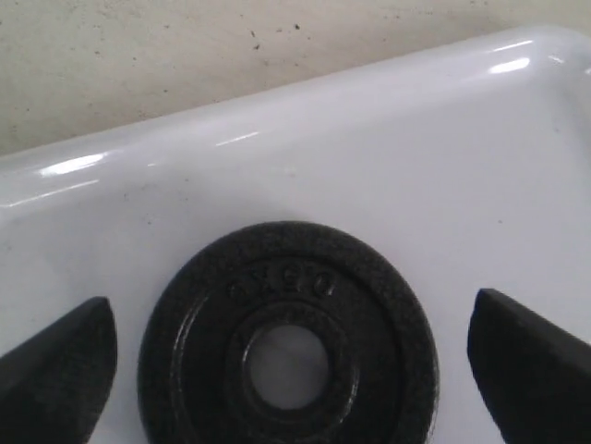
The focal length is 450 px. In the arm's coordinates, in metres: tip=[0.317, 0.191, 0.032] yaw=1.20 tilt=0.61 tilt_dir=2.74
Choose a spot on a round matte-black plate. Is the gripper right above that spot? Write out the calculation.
Round matte-black plate: pixel (374, 314)
Spot straight below the gripper: (295, 328)
Error right in the image ≈ 0.024 m
Error up in the image ≈ 0.004 m
Image right, in the arm's axes = (cos(yaw), sin(yaw)) = (cos(1.20), sin(1.20)) = (0.362, 0.932)
Image up, in the arm's axes = (-sin(yaw), cos(yaw)) = (-0.932, 0.362)
Move = error right × image right + error up × image up = 0.024 × (0.362, 0.932) + 0.004 × (-0.932, 0.362) = (0.005, 0.024) m
Goal = tip + move = (0.317, 0.191) + (0.005, 0.024) = (0.322, 0.215) m
Length of the move = √(0.005² + 0.024²) = 0.025 m
Lined up (within 0.02 m)? 0.025 ≥ 0.02, so no
